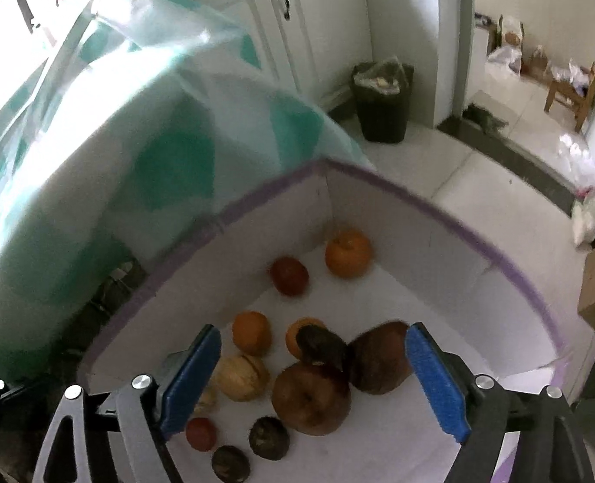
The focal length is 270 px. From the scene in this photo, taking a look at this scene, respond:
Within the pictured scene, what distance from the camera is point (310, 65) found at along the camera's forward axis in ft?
2.759

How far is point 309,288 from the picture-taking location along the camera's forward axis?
280 mm

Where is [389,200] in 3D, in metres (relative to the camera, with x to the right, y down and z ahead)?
(0.073, -0.033, 0.202)

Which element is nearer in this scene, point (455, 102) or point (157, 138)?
point (157, 138)

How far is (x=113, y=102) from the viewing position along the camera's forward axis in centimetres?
11.5

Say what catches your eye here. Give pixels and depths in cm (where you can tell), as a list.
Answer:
- dark fruit (321, 345): 18.8 cm
- box (501, 302): 15.5 cm
- orange (292, 338)

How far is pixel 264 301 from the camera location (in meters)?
0.285

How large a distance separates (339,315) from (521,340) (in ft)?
0.579

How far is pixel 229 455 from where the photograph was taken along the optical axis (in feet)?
0.603

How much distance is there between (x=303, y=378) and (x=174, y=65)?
9.14 inches

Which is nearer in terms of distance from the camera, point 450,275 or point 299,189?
point 450,275

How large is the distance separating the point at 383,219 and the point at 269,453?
0.239m

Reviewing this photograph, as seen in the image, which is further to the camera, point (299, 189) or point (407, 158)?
point (407, 158)

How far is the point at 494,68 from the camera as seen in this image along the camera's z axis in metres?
1.326

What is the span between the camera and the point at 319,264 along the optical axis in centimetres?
29.2

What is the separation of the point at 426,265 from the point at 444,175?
0.813 meters

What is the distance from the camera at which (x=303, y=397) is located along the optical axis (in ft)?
0.587

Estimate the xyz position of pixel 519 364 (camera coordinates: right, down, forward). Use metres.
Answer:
(0.186, 0.102, 0.148)
